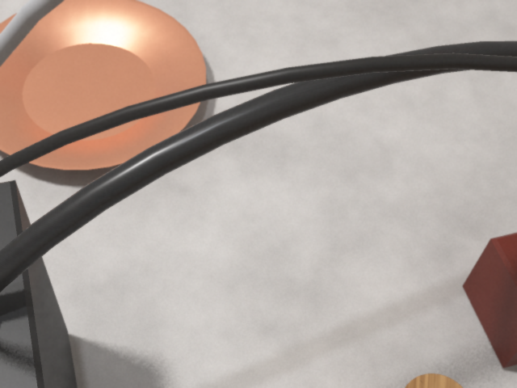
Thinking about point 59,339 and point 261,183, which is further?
point 261,183

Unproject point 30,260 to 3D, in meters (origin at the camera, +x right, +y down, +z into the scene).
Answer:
(-0.075, 0.022, 0.250)

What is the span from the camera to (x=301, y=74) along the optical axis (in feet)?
0.536

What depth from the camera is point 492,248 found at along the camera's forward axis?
0.404 m

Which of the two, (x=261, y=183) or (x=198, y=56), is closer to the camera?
(x=261, y=183)

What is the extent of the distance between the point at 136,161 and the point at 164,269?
205mm

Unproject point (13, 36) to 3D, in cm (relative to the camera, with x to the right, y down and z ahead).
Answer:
(-4.7, -3.0, 14.5)

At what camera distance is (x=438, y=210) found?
48.0cm

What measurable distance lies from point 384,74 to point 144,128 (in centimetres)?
25.6

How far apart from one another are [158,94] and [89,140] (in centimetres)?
5.8

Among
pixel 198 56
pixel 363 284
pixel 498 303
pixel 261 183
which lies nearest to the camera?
pixel 498 303

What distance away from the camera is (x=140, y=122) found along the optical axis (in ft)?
1.641

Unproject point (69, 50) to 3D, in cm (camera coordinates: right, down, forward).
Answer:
(-13.4, -10.2, 53.5)

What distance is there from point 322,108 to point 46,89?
18.9 cm

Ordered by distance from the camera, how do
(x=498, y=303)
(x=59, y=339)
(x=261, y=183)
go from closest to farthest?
(x=59, y=339) → (x=498, y=303) → (x=261, y=183)

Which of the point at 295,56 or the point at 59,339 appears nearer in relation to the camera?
the point at 59,339

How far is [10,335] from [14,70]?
0.983 ft

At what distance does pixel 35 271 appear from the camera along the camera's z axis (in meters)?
0.305

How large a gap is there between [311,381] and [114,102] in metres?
0.230

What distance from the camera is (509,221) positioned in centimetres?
47.9

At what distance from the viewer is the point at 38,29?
0.533 meters

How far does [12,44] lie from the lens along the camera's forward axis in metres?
0.147

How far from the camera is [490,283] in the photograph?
413 mm
